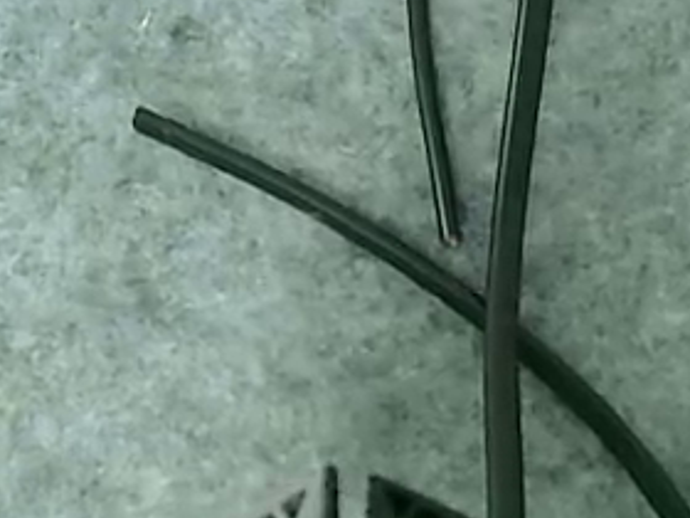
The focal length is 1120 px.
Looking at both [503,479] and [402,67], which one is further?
[402,67]

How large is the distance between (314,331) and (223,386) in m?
0.01

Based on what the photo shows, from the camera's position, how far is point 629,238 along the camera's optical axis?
0.16 m

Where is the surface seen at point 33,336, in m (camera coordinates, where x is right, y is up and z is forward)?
(-0.045, -0.011, 0.168)

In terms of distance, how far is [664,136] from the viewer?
0.529 ft

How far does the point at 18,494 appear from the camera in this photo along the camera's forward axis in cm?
16.4

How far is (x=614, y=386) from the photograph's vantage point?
0.511 feet

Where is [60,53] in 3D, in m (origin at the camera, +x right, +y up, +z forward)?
(-0.043, 0.031, 0.176)

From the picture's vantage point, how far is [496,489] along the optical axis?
0.15m

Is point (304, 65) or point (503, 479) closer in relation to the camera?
point (503, 479)

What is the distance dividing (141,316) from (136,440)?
0.059 ft

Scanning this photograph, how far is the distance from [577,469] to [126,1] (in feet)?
0.32

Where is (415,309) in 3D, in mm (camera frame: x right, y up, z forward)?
(10, -7, 161)

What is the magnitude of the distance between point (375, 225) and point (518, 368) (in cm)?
2.9

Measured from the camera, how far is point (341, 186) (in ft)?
0.55

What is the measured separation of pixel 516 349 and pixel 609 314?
1.5cm

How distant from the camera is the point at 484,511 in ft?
0.51

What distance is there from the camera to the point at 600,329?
157 mm

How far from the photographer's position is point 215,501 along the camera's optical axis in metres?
0.16
